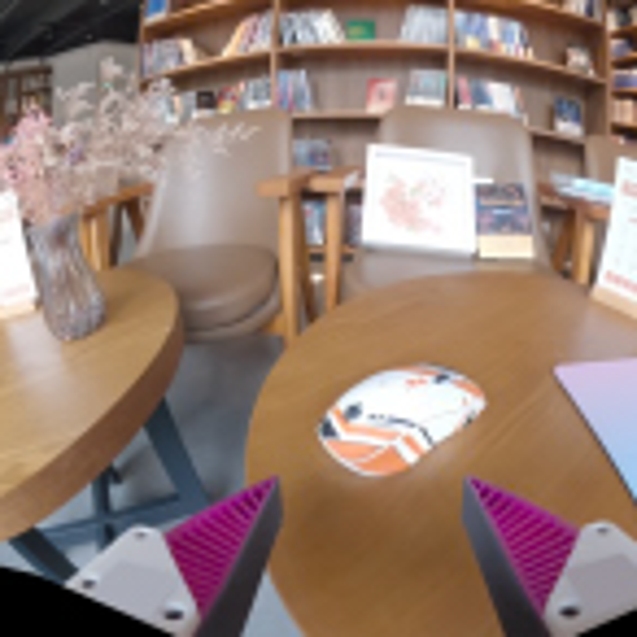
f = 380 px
Between the spot at pixel 399,517 and the spot at pixel 294,416, the object deeper in the scene is the spot at pixel 294,416.
Ranking the spot at pixel 451,455 and the spot at pixel 98,320 by depth, the farther comes out as the spot at pixel 98,320.
Looking at the spot at pixel 346,28 and the spot at pixel 111,495, the camera sits closer to the spot at pixel 111,495.
Relative to the camera, the spot at pixel 573,154 sits at a depth of 171.6 cm.
